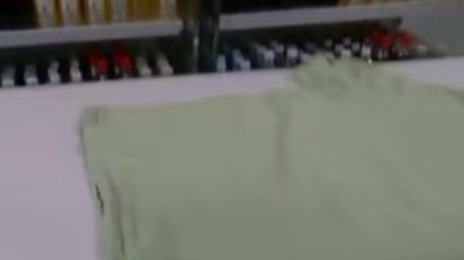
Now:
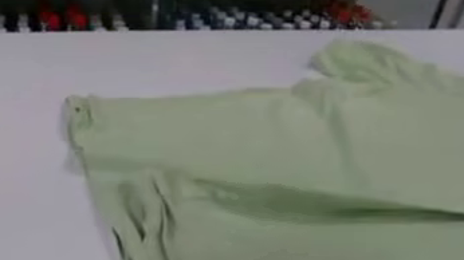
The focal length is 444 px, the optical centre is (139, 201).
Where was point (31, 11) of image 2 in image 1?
[81, 56]
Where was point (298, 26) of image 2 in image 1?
[338, 54]
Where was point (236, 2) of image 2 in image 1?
[275, 35]
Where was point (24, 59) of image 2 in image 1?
[75, 109]
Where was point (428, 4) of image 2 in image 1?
out of view
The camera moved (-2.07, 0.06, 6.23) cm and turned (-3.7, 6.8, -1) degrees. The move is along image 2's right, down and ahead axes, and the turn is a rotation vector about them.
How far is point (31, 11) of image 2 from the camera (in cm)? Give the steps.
Match in image 1: (81, 56)
Lens distortion: small
With the camera's turn undone = (81, 56) rotated by (3.7, -6.8, 1) degrees = (27, 18)
Disparity in y = 18 − 11 = 7 px, too small to triangulate
Depth by eye ≈ 139.8 cm
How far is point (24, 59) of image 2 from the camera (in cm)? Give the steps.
Match in image 1: (75, 109)
Lens distortion: small
With the camera's turn undone = (75, 109) rotated by (3.7, -6.8, 1) degrees = (20, 74)
Disparity in y = 74 − 59 = 15 px
Pixels from centre = 74 − 201 = -127 px
Depth = (focal length × move down − pixels from centre × move ahead) / disparity = (444 × 0.06 − (-127) × 6.23) / 15 = (26.64 − (-791.21)) / 15 = 817.85 / 15 = 54.5 cm
